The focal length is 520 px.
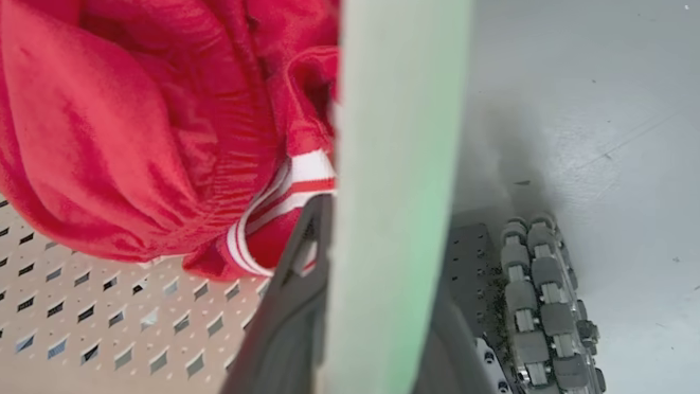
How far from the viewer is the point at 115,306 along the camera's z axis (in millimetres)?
195

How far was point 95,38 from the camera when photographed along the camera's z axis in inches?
5.89

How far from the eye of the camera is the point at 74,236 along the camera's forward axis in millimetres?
177

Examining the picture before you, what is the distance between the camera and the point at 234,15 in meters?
0.170

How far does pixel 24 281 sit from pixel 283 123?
0.403 ft

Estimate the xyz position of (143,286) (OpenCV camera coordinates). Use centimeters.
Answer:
(-7.9, 3.4, 20.0)

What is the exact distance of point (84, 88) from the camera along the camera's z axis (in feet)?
0.478

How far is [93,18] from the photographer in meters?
0.163

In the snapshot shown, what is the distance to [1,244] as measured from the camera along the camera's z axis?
0.704 ft

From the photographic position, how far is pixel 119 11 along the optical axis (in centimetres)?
16.3

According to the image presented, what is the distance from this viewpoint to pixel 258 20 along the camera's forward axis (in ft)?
0.574

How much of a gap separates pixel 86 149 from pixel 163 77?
0.105 feet

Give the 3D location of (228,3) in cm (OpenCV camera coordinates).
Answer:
(-4.0, -6.4, 16.9)

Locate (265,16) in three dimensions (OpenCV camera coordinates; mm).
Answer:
(-29, -61, 173)
